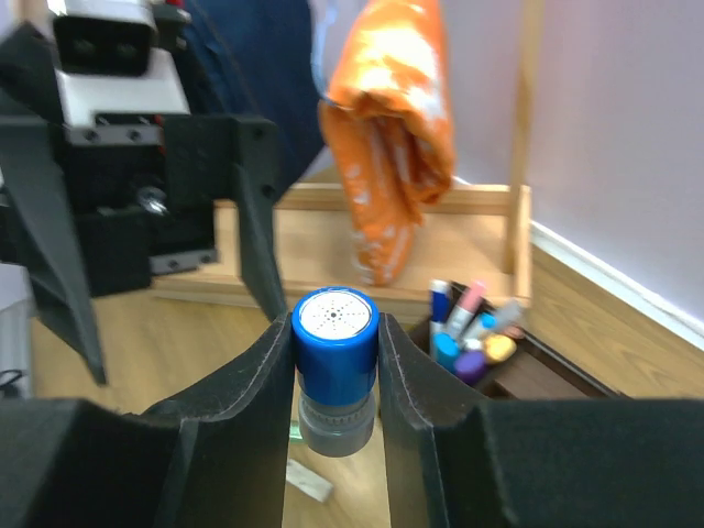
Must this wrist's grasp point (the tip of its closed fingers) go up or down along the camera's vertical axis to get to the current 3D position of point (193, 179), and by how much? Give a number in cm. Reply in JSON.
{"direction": "up", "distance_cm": 6.9}

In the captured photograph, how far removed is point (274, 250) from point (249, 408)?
6.70 inches

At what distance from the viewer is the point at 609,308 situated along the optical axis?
0.533 meters

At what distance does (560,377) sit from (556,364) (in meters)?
0.011

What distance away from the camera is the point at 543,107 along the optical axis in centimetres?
55.6

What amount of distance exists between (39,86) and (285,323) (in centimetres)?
22.6

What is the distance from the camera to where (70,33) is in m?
0.190

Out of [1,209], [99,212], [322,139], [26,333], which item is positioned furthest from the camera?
[26,333]

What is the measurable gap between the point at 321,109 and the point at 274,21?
0.173 metres

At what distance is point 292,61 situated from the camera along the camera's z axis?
477 mm

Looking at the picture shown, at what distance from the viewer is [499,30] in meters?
0.554

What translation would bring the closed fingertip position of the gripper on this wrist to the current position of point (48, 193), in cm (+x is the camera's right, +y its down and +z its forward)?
(-13.3, -5.3, 4.5)

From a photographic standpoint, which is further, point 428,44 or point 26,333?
point 26,333

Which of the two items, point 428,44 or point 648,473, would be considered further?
point 428,44

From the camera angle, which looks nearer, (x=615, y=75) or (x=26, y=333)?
(x=615, y=75)

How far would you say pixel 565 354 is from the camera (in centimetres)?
50.1

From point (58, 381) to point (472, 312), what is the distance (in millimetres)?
580

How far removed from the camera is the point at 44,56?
0.794ft

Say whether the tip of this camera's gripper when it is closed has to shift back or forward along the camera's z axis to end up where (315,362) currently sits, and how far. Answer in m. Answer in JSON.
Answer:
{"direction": "back", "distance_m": 0.019}

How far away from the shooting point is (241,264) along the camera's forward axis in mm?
266

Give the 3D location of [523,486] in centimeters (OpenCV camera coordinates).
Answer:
(1.2, 1.5, 3.0)

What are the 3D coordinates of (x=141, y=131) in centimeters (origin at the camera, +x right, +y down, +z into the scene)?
(-11.3, -7.1, 22.7)

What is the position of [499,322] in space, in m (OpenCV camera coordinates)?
(0.120, 0.047, 0.358)

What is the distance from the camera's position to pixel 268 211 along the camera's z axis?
247mm

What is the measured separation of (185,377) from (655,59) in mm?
644

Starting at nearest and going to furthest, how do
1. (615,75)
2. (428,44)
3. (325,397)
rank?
(325,397) → (428,44) → (615,75)

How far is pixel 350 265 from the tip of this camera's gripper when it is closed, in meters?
0.513
